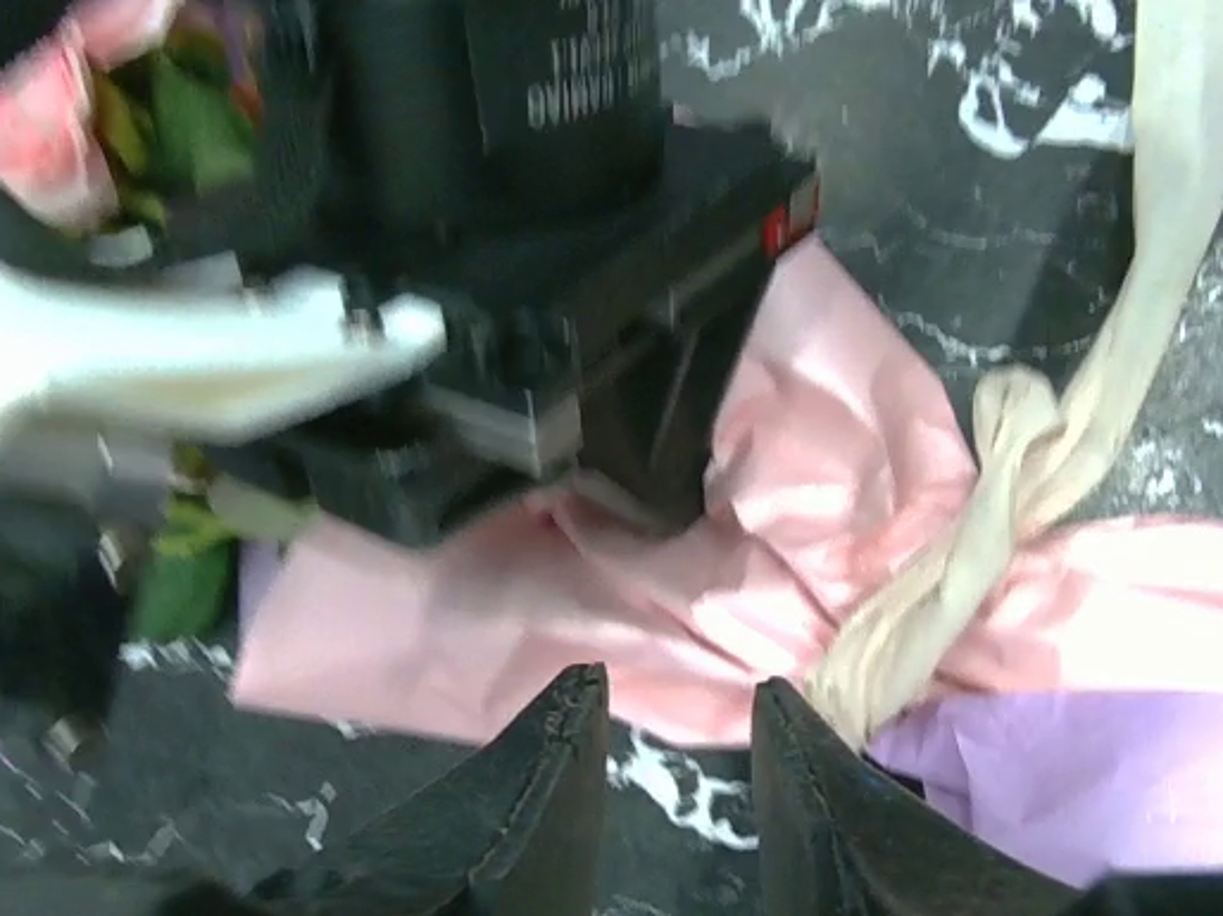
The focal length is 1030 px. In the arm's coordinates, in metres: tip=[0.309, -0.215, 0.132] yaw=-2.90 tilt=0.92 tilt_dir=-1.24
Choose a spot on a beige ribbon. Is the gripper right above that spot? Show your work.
Beige ribbon: pixel (860, 691)
Spot straight below the gripper: (720, 666)
Offset right in the image: about 0.028 m
Offset up in the image: about -0.003 m
Image right, in the arm's axes = (cos(yaw), sin(yaw)) = (cos(-2.90), sin(-2.90)) = (-0.971, -0.239)
Image up, in the arm's axes = (-sin(yaw), cos(yaw)) = (0.239, -0.971)
Move = offset right * image right + offset up * image up = 0.028 * (-0.971, -0.239) + (-0.003) * (0.239, -0.971) = (-0.028, -0.004) m
Target = tip + move = (0.309, -0.215) + (-0.028, -0.004) = (0.281, -0.219) m
Length of the move = sqrt((-0.028)^2 + (-0.004)^2) = 0.028 m
Lined up (within 0.02 m)? 0.028 >= 0.02, so no
